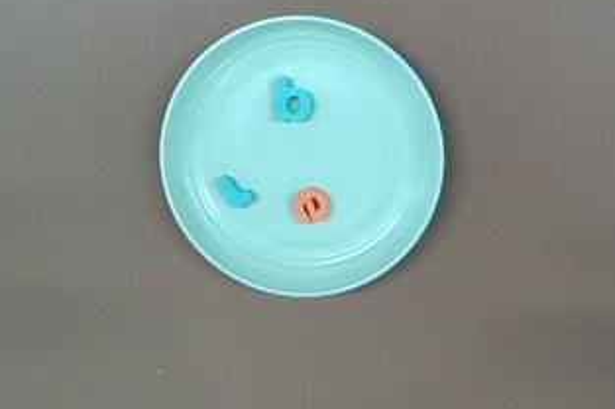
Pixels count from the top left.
The camera is separated from the blue plate by 0.541 m.
From the image, the width of the blue plate is estimated at 0.199 m.
